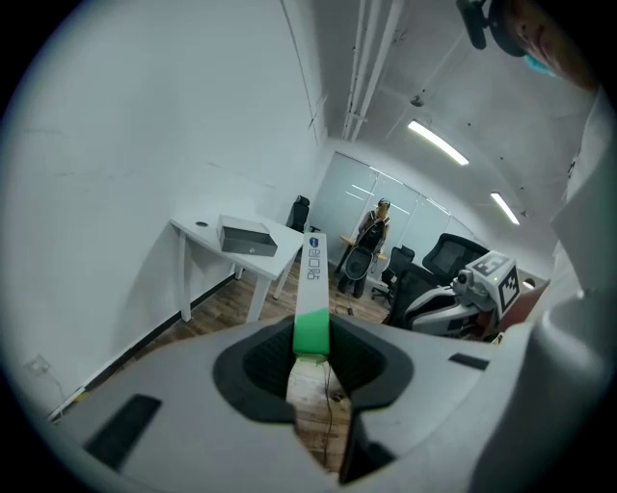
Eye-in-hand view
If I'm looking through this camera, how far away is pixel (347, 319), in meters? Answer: Looks like 0.097 m.
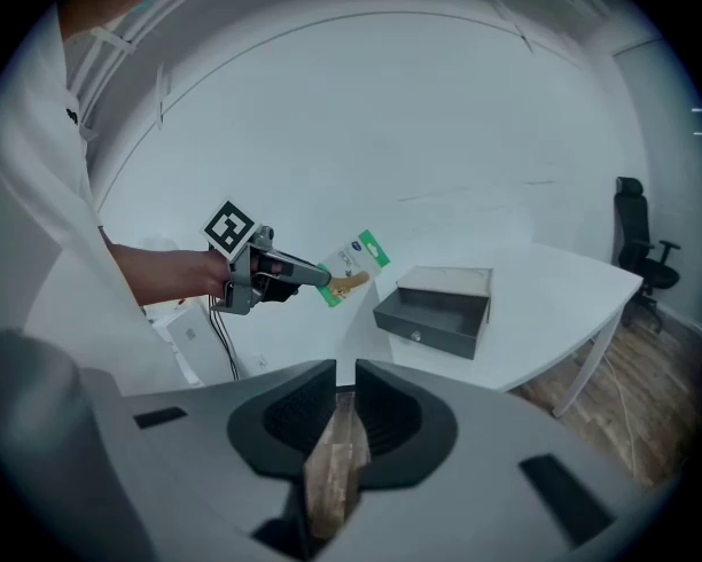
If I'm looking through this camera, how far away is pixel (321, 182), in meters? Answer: Looks like 0.604 m.
